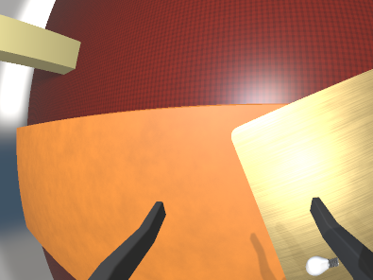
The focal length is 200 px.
depth difference (pixel x=40, y=57 farther than pixel x=179, y=75) - 14.3 inches
the bulb at x=320, y=265 depth - 7.0 inches
depth diff pixel x=168, y=216 - pixel x=264, y=208 - 3.2 inches
pixel x=369, y=237 camera range - 6.4 inches
pixel x=220, y=100 or pixel x=165, y=92 nearer camera - pixel x=220, y=100
3D distance between pixel x=40, y=57 and pixel x=168, y=216 - 92.5 inches
